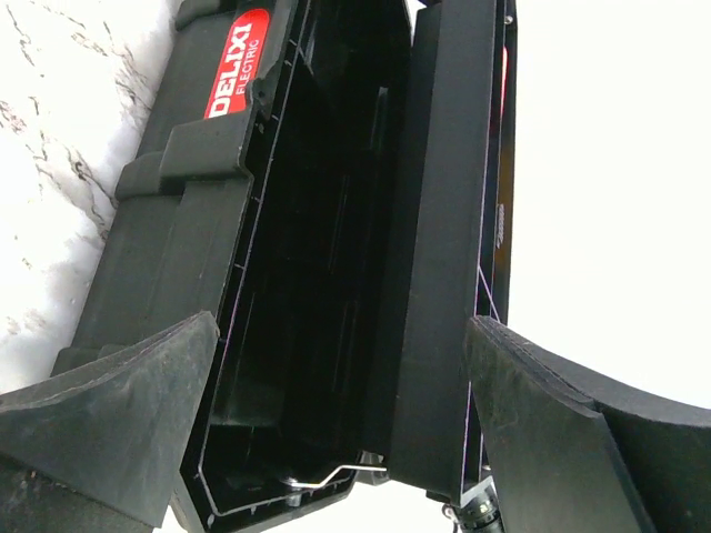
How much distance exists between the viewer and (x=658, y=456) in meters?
0.054

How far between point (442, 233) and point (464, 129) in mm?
50

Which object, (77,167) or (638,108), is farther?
(638,108)

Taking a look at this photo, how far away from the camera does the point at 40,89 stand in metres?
0.199

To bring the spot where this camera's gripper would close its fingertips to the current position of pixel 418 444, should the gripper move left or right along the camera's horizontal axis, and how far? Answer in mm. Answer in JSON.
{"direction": "right", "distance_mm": 27}

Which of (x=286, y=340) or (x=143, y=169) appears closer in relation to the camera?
(x=143, y=169)

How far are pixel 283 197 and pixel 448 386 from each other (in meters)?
0.263

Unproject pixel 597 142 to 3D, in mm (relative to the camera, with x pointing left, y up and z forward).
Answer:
(-358, 194, 647)

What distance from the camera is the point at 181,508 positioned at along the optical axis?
0.148 metres

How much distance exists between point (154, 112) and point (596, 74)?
54.4 centimetres

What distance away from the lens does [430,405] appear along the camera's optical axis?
155mm

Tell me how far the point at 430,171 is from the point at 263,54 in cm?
9.5

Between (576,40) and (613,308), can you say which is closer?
(576,40)

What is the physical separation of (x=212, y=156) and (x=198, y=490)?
0.129m

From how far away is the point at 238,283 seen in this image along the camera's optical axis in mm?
171

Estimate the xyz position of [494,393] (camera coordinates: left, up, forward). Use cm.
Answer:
(-3.7, -3.3, 11.6)

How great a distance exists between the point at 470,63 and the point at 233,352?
221mm

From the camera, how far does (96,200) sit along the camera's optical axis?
8.95 inches

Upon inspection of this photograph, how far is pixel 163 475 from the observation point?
0.364ft

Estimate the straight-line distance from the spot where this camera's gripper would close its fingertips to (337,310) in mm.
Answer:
219

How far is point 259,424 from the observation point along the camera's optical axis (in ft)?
1.001

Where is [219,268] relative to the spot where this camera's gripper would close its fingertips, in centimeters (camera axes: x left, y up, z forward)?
(4.7, 2.0, 1.7)

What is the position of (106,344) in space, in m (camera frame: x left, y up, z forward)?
(0.110, -0.032, 0.188)

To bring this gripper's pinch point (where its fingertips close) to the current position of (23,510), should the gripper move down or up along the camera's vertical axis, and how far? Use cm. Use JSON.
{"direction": "down", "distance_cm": 1.8}

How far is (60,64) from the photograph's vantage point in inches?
8.17

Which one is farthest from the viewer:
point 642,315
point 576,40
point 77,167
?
point 642,315

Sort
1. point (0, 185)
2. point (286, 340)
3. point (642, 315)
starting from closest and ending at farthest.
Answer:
1. point (0, 185)
2. point (286, 340)
3. point (642, 315)
